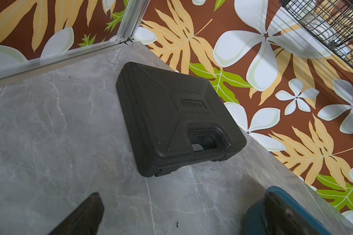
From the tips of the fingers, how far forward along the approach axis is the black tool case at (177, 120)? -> 18.2 cm.
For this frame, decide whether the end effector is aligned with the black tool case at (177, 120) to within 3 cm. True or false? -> False.
